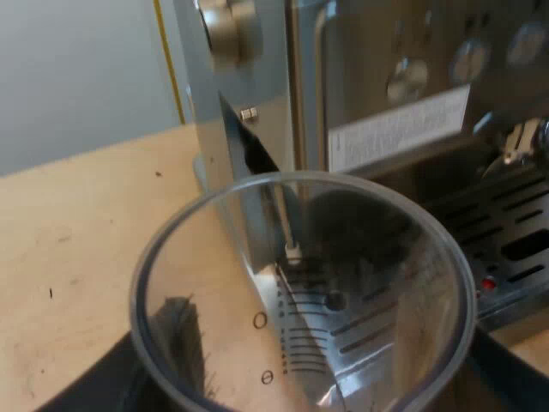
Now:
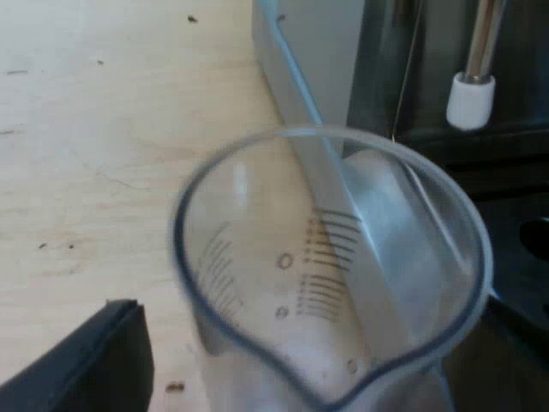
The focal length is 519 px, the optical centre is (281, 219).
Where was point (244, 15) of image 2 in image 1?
[189, 161]
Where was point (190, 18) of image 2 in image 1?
[155, 172]
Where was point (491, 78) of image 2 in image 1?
[297, 243]
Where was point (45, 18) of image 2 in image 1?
[65, 194]
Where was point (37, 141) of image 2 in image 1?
[91, 284]
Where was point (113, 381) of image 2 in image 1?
on the gripper
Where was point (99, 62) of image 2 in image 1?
[110, 220]
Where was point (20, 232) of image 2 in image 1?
[101, 340]
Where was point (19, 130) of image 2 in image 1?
[79, 279]
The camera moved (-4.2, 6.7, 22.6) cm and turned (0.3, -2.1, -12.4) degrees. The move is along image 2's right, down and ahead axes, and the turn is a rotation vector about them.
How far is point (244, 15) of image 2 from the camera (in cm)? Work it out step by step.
Match in image 1: (189, 161)
Lens distortion: small
With the camera's turn undone = (189, 161) rotated by (-0.3, 2.1, 12.4) degrees = (223, 148)
Parallax in y = 148 - 15 = 133 px
Pixels from centre = 148 - 219 = -71 px
Depth = (focal length * move down - pixels from centre * move ahead) / parallax = (519 * 6.7 - (-71) * 22.6) / 133 = (3477.3 - (-1604.6)) / 133 = 5081.9 / 133 = 38.2 cm
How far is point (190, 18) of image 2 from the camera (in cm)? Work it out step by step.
Match in image 1: (155, 172)
Lens distortion: small
With the camera's turn undone = (155, 172) rotated by (-0.3, 2.1, 12.4) degrees = (187, 151)
Parallax in y = 151 - 18 = 133 px
Pixels from centre = 151 - 219 = -68 px
Depth = (focal length * move down - pixels from centre * move ahead) / parallax = (519 * 6.7 - (-68) * 22.6) / 133 = (3477.3 - (-1536.8)) / 133 = 5014.1 / 133 = 37.7 cm
